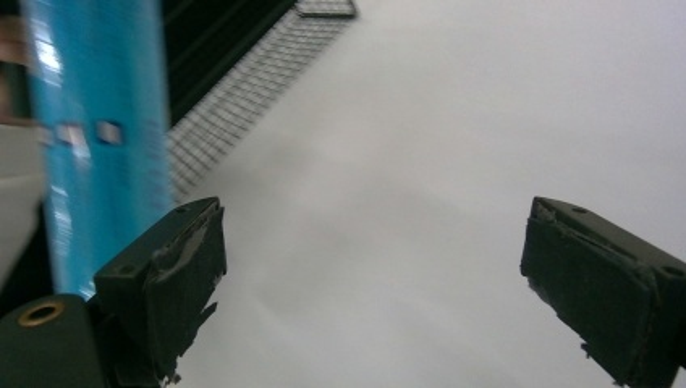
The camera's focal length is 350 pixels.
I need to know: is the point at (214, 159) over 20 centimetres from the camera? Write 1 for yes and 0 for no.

1

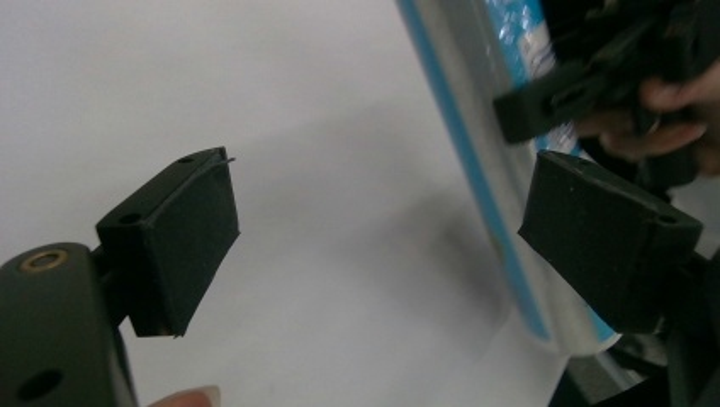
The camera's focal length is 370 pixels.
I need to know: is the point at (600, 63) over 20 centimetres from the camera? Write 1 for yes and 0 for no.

0

